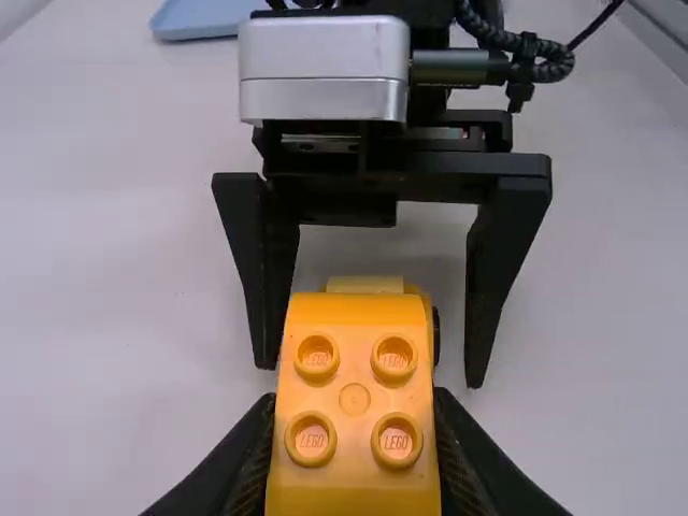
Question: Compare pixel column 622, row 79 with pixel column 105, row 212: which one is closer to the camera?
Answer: Pixel column 105, row 212

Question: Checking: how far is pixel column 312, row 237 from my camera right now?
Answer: 0.248 m

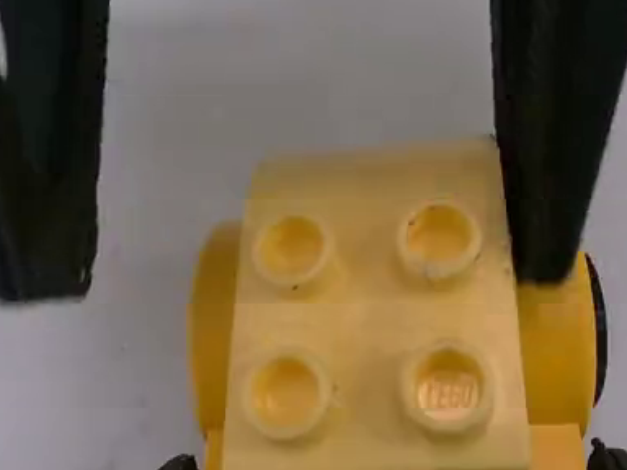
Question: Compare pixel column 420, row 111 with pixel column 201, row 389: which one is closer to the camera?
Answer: Pixel column 201, row 389

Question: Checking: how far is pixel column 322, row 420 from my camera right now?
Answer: 0.065 m

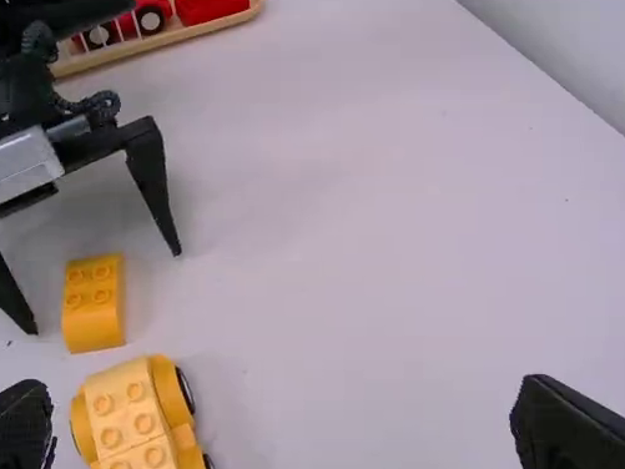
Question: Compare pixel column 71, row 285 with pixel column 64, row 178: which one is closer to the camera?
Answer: Pixel column 71, row 285

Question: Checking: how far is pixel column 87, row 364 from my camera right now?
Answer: 0.281 m

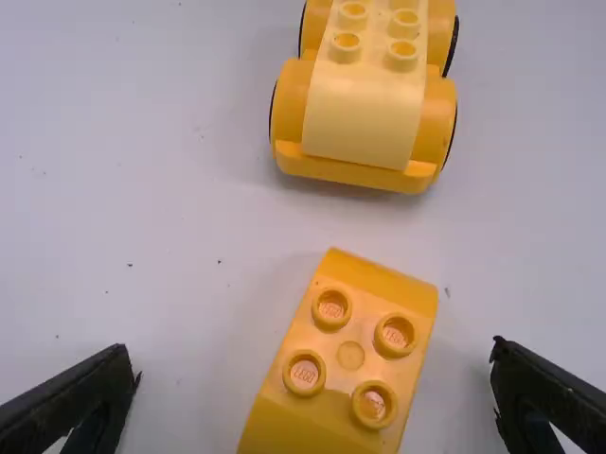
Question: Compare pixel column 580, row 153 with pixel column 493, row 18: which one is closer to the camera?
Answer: Pixel column 580, row 153

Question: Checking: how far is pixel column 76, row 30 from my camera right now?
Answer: 0.177 m

